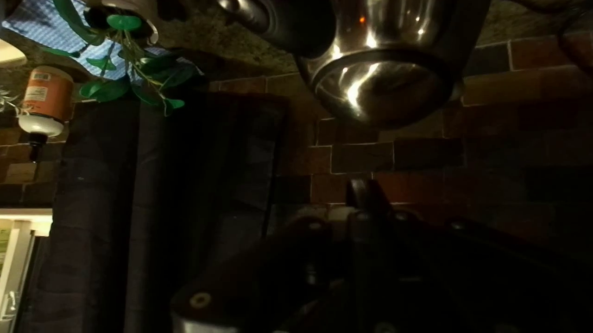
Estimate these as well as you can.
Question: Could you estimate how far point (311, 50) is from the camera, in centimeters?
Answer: 19 cm.

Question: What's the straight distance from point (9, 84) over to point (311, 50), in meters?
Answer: 0.85 m.

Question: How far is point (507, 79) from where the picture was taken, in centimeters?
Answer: 50 cm.

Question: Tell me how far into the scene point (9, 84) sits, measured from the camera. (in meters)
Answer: 0.74 m.

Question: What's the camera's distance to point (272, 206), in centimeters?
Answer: 58 cm.

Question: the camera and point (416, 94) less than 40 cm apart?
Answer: Yes.

